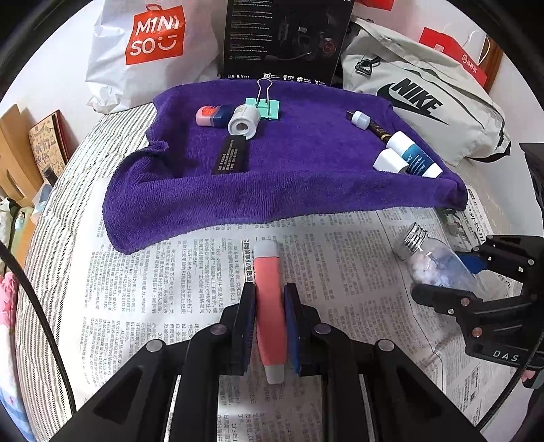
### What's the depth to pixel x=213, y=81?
8.7 in

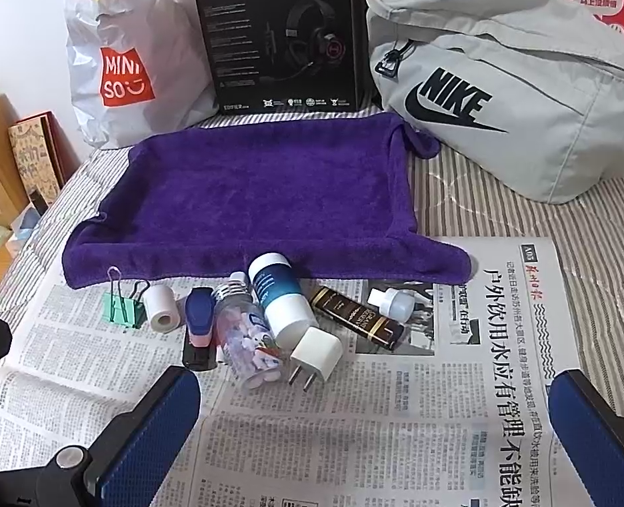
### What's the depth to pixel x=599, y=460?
2.6 in

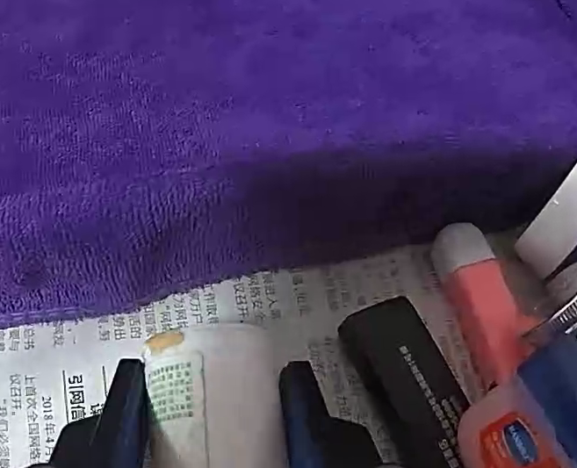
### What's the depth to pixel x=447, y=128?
7.0 in

